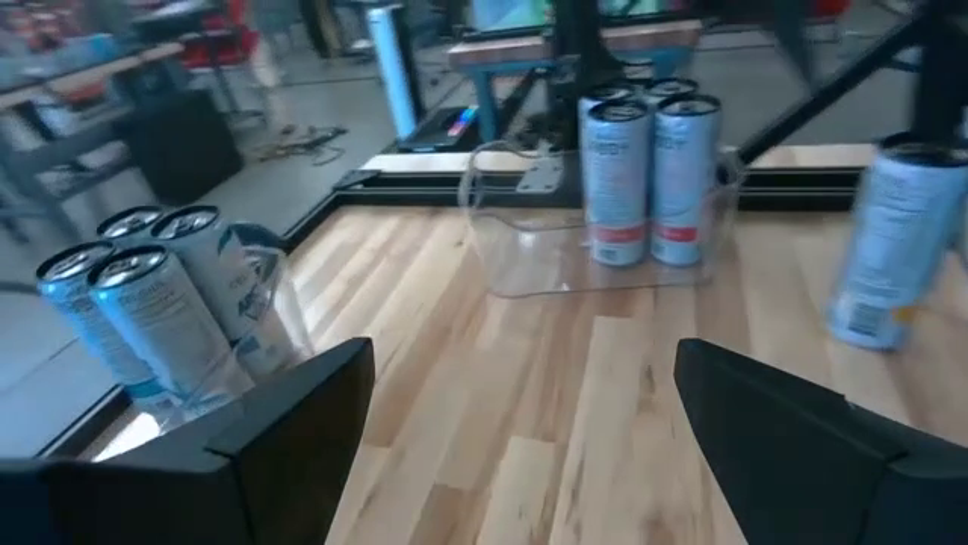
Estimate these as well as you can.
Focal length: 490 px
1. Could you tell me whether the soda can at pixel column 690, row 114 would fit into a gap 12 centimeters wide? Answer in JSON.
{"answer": true}
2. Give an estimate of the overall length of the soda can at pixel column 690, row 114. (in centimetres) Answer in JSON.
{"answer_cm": 15.9}
